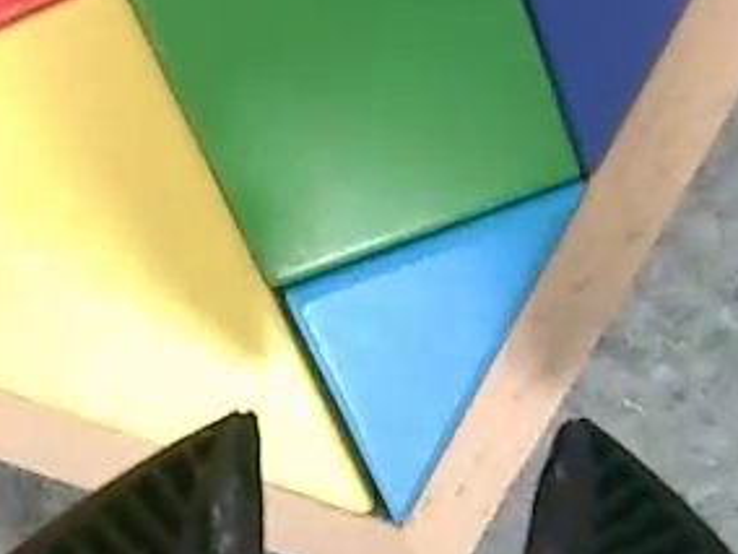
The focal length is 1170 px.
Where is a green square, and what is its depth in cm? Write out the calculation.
Location: (349, 55)
Opposite edges: (198, 139), (524, 8)
Size in the image = sqrt((524 - 198)**2 + (139 - 8)**2) = 351 px
Physical size ~ 3.7 cm
Depth = focal length * physical size / size in the image = 1170 * 3.7 / 351 = 12.3 cm
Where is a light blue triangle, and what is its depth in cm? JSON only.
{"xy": [401, 329], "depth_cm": 13.6}
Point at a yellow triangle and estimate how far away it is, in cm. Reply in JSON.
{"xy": [3, 217], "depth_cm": 12.9}
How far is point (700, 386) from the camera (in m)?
0.15
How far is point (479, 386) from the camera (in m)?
0.14
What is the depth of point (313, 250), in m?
0.13
